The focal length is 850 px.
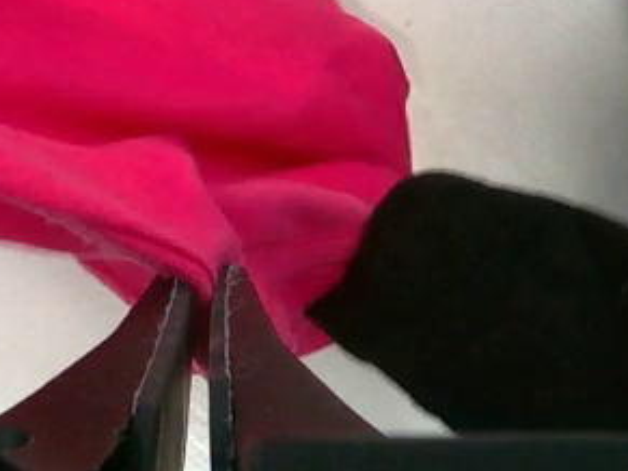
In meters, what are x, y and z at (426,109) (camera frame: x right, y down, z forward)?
(0.041, -0.047, 0.316)

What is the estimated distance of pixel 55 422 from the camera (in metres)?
0.078

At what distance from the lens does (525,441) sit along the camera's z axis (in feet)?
0.113

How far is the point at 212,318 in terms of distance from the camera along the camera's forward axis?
116mm

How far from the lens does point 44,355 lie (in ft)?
1.053

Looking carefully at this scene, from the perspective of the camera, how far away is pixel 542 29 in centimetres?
31.5

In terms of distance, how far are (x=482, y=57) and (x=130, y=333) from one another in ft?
0.783

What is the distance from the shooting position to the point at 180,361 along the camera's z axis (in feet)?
0.323

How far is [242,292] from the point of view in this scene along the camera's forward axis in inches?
4.98

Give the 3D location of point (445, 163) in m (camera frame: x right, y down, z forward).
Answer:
(0.048, -0.027, 0.316)

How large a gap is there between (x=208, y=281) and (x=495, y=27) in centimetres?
21.9

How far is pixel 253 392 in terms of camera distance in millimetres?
89

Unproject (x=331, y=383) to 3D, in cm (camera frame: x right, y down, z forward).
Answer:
(0.6, 5.4, 31.8)

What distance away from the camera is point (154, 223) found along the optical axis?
137 millimetres
